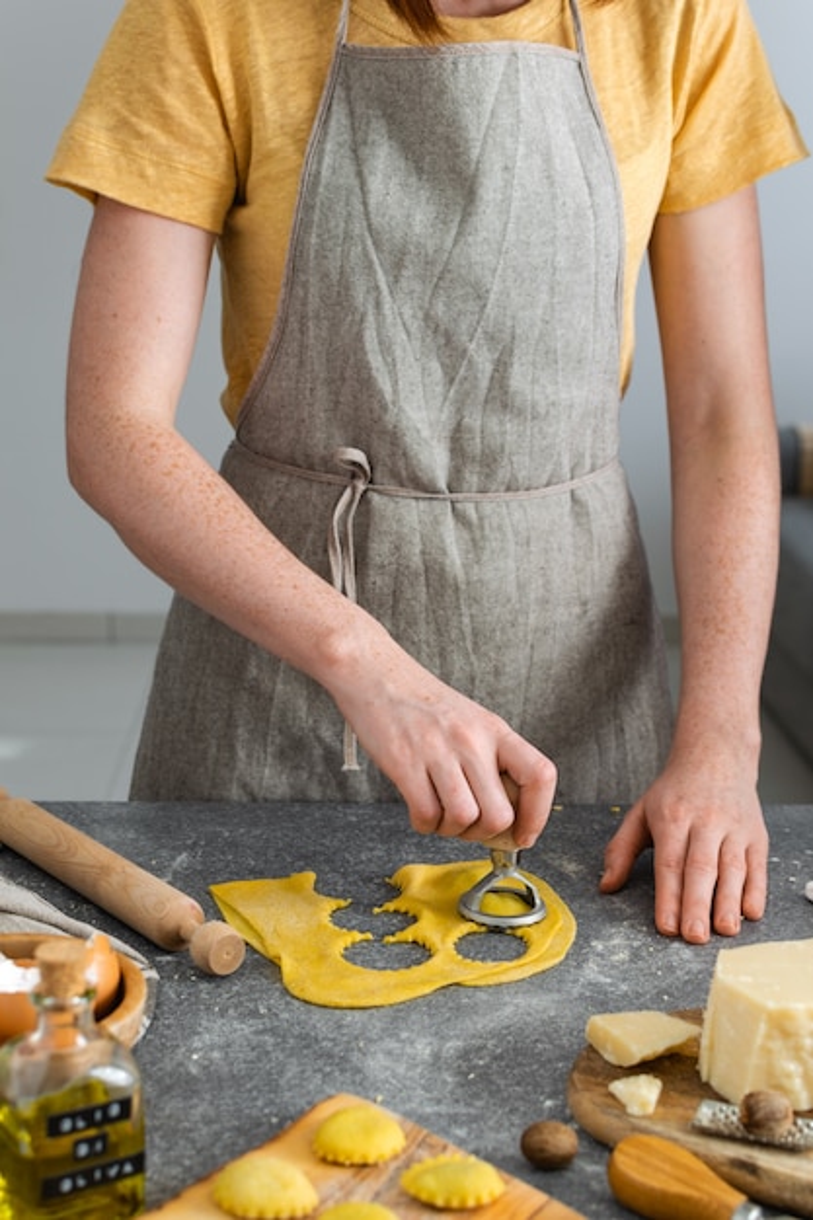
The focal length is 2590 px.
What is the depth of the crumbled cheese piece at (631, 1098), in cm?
129.1
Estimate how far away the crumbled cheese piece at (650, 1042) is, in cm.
134.0
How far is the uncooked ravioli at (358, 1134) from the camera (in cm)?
121.0
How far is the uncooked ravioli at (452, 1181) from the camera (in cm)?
117.9
